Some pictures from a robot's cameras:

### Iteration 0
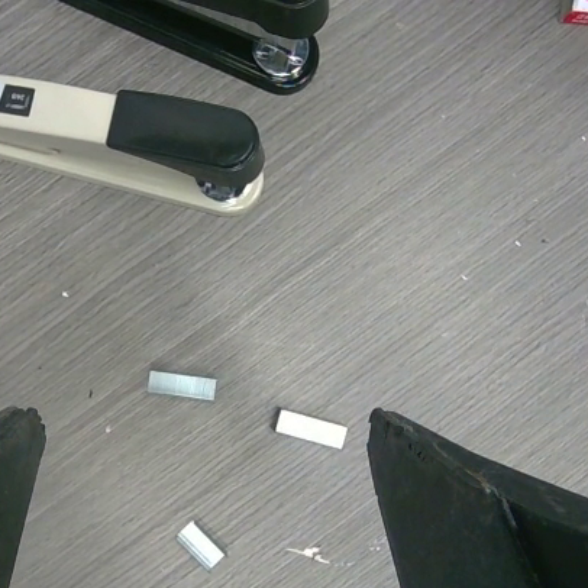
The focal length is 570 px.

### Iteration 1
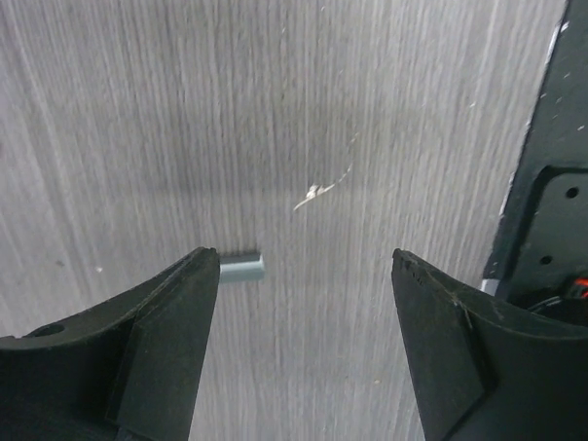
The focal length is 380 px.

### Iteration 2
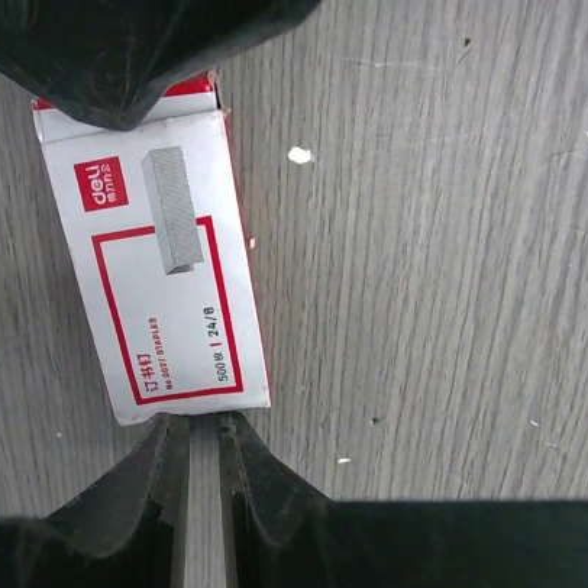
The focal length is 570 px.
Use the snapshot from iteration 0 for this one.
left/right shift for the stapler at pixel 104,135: left 0.04 meters
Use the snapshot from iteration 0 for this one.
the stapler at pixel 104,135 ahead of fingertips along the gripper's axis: 0.14 meters
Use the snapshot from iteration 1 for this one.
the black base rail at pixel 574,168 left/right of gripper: right
